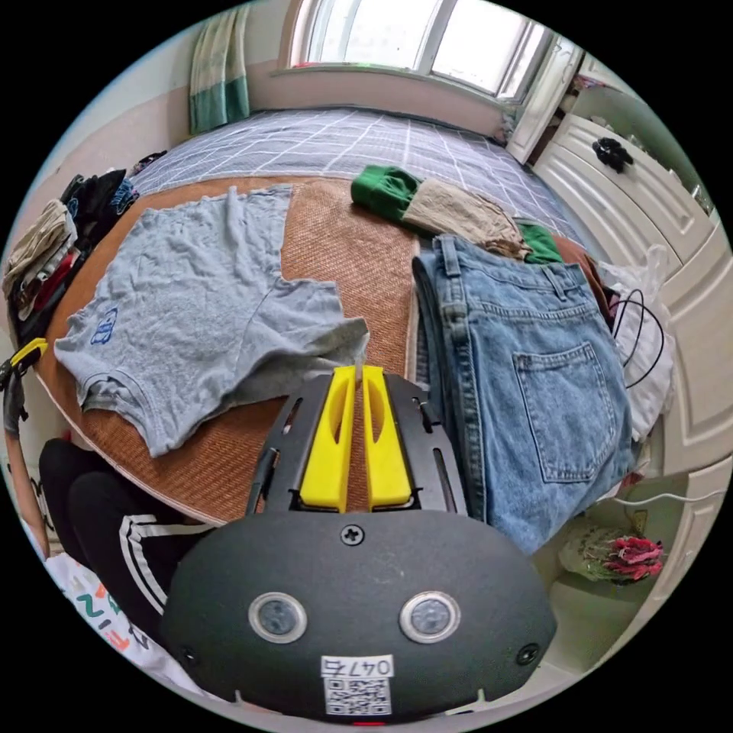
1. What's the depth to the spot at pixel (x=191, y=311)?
248mm
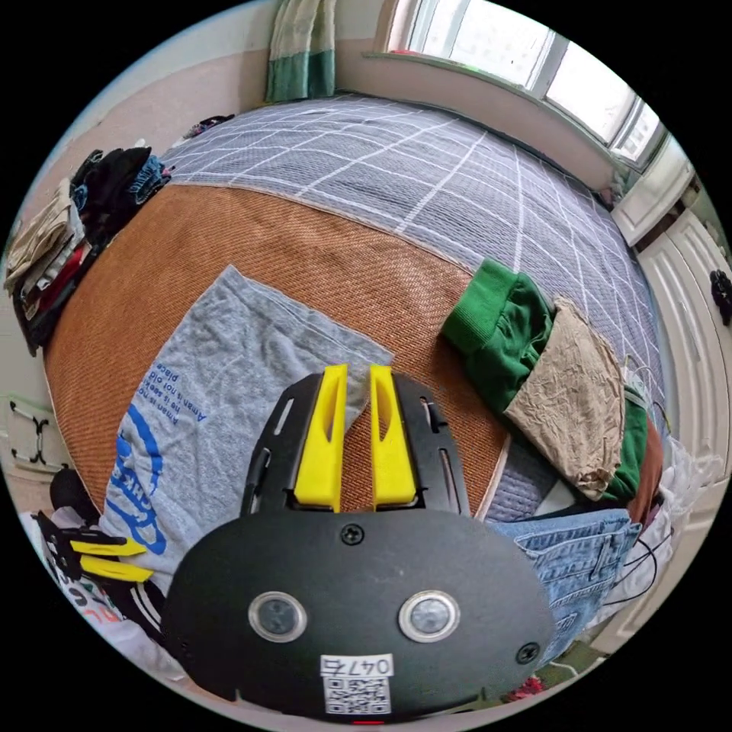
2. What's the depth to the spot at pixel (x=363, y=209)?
319mm
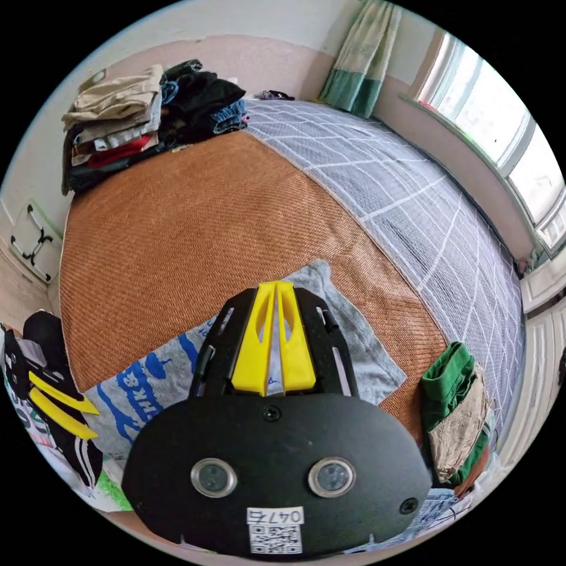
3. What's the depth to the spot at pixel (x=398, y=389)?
219mm
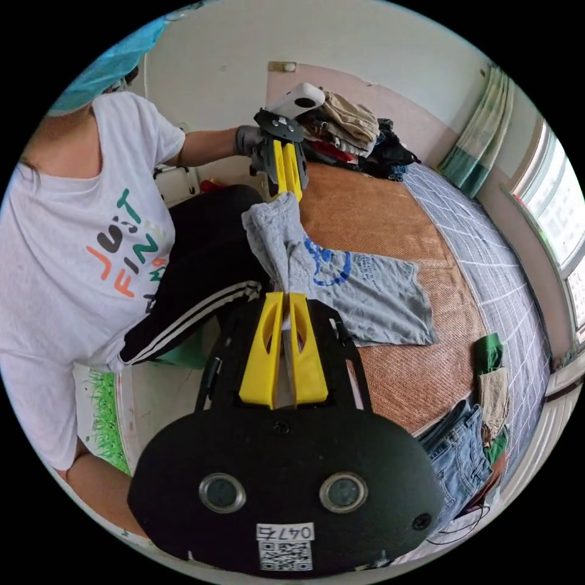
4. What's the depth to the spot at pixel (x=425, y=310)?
413mm
